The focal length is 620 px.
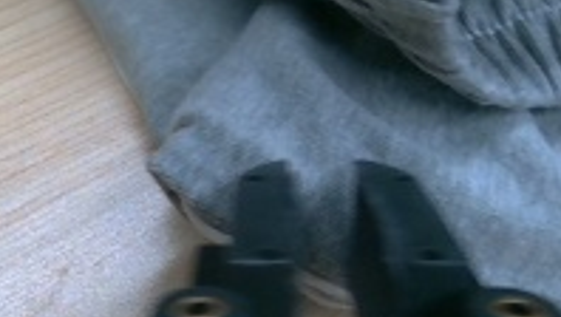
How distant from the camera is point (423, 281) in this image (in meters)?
0.077

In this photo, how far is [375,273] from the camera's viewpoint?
0.087 m

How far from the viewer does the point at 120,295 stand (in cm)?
12.8

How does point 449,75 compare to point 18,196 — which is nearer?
point 449,75

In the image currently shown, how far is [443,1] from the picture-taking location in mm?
100

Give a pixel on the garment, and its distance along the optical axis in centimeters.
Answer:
[514, 162], 11.4 centimeters

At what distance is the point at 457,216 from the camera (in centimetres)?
10.6

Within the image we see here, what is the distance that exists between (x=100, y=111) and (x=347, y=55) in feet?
0.207

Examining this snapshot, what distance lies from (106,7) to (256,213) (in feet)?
0.289

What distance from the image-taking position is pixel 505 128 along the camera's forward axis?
0.385 feet

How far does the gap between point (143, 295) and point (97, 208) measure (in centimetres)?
2.3

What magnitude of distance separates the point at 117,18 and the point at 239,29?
3.0 centimetres

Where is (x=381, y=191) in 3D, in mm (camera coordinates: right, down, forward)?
(15, 5, 95)

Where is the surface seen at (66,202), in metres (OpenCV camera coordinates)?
(-0.048, 0.010, 0.137)

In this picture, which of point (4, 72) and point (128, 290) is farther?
point (4, 72)

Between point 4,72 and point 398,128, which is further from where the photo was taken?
point 4,72

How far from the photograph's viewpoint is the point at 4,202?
0.134 metres

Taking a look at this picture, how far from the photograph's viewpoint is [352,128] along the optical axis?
11.5 cm
